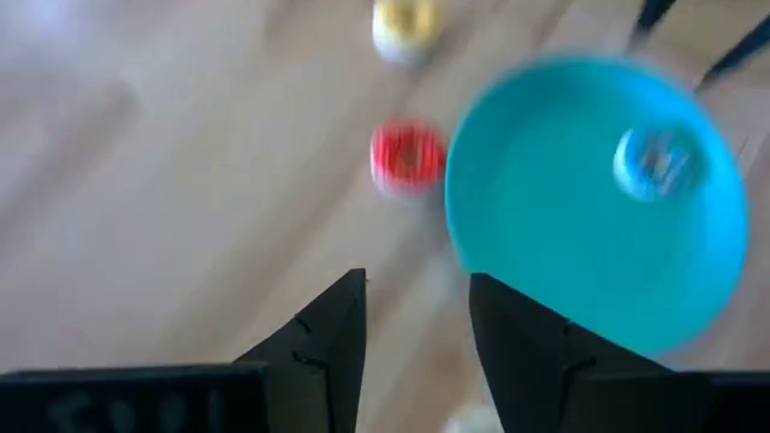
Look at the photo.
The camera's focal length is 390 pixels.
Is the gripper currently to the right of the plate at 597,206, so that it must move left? no
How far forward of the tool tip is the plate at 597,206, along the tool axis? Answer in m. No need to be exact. 0.18 meters along the approach axis.
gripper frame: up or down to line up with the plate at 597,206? The gripper should go down.
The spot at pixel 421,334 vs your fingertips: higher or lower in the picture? The spot at pixel 421,334 is lower in the picture.
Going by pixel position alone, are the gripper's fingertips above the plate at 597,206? No.
